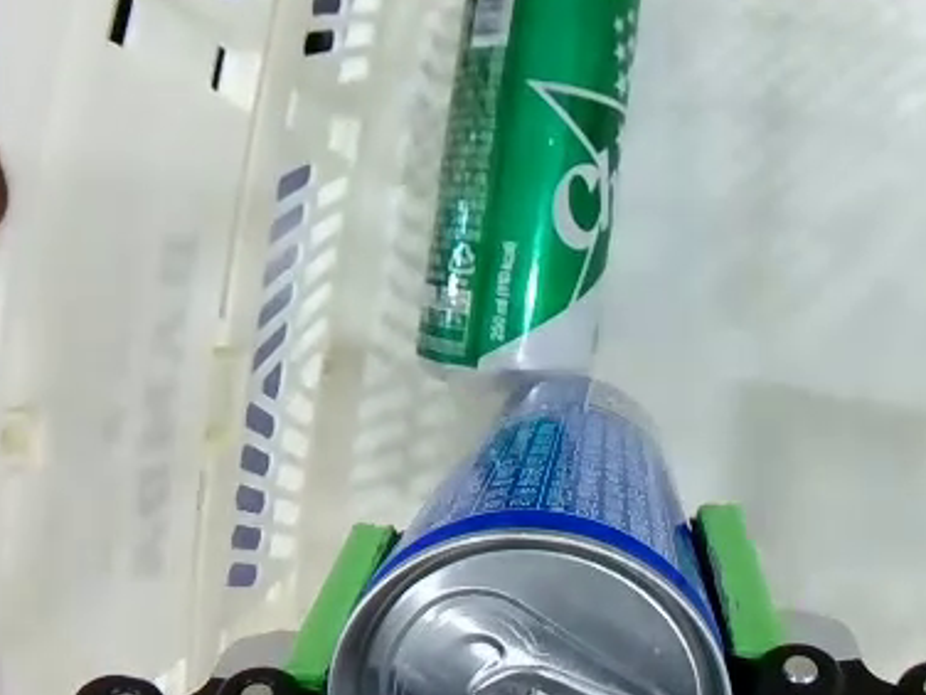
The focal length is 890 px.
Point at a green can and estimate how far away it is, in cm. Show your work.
Pixel: (530, 156)
Edge pixels: (444, 136), (620, 161)
Apparent span = √((620 - 444)² + (161 - 136)²) = 178 px
Actual span ≈ 5.0 cm
Depth = focal length · actual span / apparent span = 890 · 5.0 / 178 = 25.0 cm
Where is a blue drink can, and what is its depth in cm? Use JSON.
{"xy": [530, 661], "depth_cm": 10.8}
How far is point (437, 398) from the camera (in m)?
0.290
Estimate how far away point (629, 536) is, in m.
0.113
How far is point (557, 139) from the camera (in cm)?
23.4
